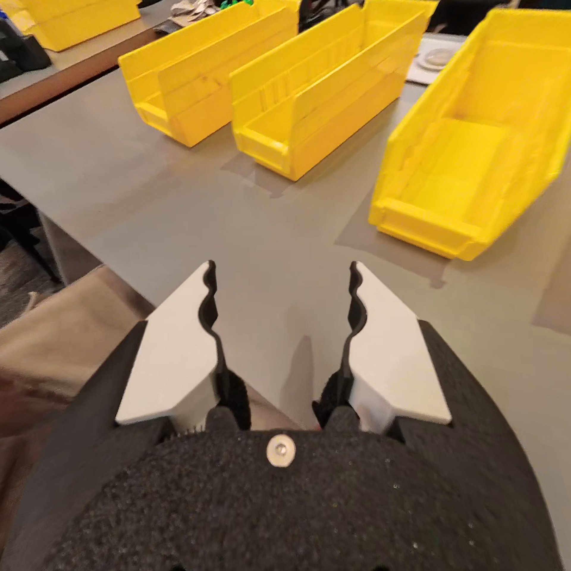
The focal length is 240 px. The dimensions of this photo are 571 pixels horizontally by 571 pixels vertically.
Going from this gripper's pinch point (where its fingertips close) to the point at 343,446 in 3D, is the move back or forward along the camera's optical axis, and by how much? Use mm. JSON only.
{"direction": "back", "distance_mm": 102}

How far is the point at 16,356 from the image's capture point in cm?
27.2

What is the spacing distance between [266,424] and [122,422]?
0.163 meters

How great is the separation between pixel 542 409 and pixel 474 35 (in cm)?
36.1

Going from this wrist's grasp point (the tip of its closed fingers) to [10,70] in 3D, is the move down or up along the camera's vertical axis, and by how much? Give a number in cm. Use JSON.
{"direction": "up", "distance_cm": 48.7}

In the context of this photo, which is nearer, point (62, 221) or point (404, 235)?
point (404, 235)

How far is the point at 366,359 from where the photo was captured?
0.074m

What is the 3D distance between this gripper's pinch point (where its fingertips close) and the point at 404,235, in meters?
0.144

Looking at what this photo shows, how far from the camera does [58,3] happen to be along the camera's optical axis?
0.580 meters

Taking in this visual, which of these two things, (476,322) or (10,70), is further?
(10,70)

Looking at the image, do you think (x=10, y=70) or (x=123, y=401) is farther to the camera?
(x=10, y=70)

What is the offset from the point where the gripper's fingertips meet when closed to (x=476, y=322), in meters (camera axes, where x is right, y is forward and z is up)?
(0.167, 0.056, -0.047)

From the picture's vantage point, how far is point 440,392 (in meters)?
0.065

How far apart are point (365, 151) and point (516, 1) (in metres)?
0.272

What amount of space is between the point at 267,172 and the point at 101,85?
0.558 metres

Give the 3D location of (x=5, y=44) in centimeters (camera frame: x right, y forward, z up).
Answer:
(-61.6, 52.7, 53.0)

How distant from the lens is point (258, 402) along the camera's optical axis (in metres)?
0.207

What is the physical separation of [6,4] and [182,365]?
1110 mm

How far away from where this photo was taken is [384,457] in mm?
49

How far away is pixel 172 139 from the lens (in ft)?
1.349

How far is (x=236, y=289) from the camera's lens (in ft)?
0.824

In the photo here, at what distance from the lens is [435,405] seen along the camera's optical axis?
0.202 ft

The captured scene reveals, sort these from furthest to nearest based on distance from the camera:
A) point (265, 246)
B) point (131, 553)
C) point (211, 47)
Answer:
point (211, 47)
point (265, 246)
point (131, 553)

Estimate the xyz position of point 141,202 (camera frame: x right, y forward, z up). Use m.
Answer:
(-0.204, 0.338, 0.117)

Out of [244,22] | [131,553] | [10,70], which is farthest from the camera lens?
[10,70]

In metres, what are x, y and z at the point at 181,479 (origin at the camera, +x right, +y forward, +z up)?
(-0.020, 0.045, -0.037)

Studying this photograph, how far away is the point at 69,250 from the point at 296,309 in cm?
59.3
